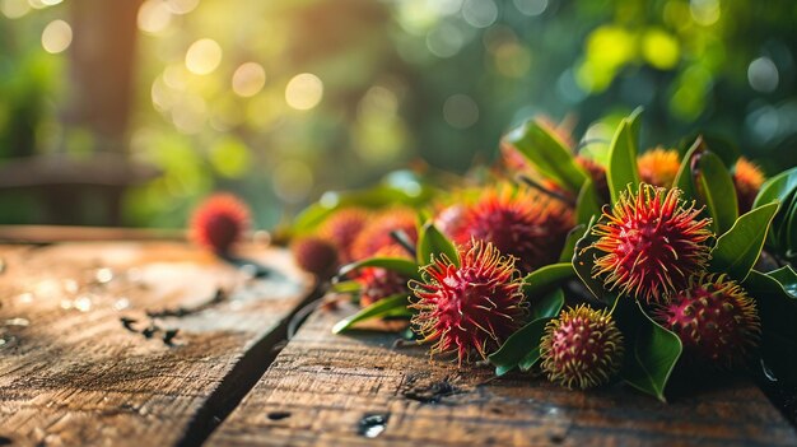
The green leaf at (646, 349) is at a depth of 21 in.
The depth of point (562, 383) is 21 in.
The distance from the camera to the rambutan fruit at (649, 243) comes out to 21 in.
